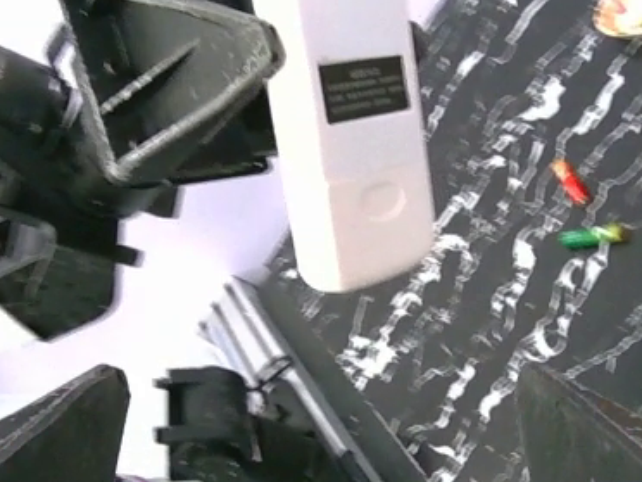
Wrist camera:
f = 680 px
Question: What's the range from the camera to pixel (506, 358)? (Unit: cm)
Answer: 48.4 cm.

Question: pixel (409, 372) vs pixel (249, 44), which is further away
Answer: Pixel (409, 372).

Question: Given 10 cm, is pixel (78, 59) nearer the camera than that? Yes or no?
Answer: No.

Question: quick check: pixel (294, 23) or pixel (537, 113) closer to cam?
Answer: Pixel (294, 23).

Question: Looking at this photo, what's the depth of pixel (226, 71)? (Unit: cm)
Answer: 20.1 cm.

Question: How much distance lies between pixel (506, 358) and pixel (409, 372), point to point? (Unit: cm)
Answer: 9.4 cm.

